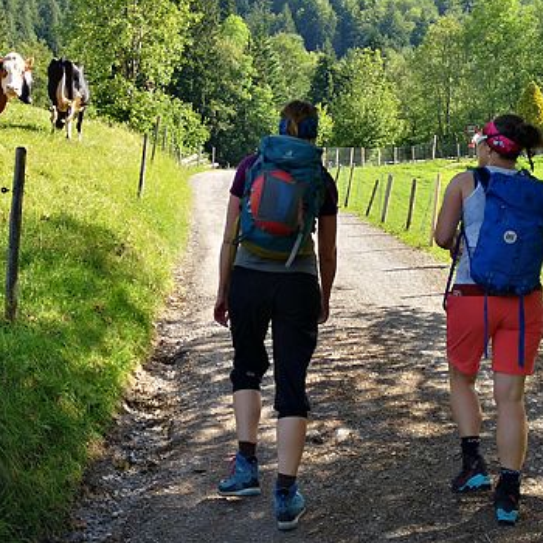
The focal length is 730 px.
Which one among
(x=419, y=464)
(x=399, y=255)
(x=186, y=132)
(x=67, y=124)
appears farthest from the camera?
(x=186, y=132)

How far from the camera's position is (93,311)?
7579 millimetres

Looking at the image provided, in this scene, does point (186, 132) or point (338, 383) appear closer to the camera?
point (338, 383)

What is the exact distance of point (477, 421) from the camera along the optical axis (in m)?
4.88

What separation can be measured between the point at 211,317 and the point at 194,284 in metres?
2.29

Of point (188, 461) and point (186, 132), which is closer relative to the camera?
point (188, 461)

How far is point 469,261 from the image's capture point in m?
4.51

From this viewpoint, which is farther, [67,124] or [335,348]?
[67,124]

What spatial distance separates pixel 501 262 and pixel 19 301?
436 cm

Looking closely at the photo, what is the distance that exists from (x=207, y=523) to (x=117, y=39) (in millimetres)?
28338

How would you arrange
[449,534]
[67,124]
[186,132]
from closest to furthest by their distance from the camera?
[449,534]
[67,124]
[186,132]

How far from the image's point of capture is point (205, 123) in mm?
65258

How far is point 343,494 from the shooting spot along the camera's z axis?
195 inches

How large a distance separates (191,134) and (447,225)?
44750 millimetres

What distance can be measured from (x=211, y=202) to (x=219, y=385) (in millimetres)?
19022

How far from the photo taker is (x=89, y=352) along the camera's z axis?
21.7 ft

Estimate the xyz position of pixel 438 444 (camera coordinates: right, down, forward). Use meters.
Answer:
(1.26, 1.31, 5.71)

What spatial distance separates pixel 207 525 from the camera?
463 centimetres

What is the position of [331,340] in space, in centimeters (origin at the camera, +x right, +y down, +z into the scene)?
(70, 81, 875)

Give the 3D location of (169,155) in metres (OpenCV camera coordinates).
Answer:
(-4.76, -5.42, 33.96)

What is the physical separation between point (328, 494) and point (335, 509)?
0.74 feet

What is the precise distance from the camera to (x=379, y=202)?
28.0 metres

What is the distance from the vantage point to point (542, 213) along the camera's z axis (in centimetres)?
438
